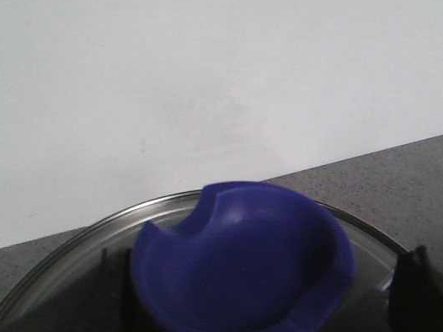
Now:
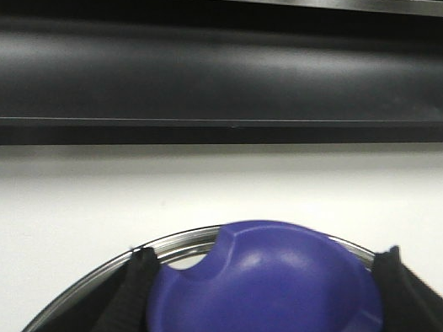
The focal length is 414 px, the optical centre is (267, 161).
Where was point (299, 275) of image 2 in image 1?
moved
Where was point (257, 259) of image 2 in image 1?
moved
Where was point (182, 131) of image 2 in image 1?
out of view
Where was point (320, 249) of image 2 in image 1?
moved
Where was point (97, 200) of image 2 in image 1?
out of view
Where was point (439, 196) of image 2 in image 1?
out of view
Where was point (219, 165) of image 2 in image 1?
out of view
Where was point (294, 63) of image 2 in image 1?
out of view
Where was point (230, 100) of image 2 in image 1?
out of view
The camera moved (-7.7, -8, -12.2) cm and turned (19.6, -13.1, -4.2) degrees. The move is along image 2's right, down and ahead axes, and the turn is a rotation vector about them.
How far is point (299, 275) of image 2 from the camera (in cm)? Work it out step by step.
Same point in image 1: it moved, so can't triangulate
Estimated depth ≈ 11.3 cm
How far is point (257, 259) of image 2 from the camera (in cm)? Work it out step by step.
Same point in image 1: it moved, so can't triangulate
Estimated depth ≈ 11.5 cm
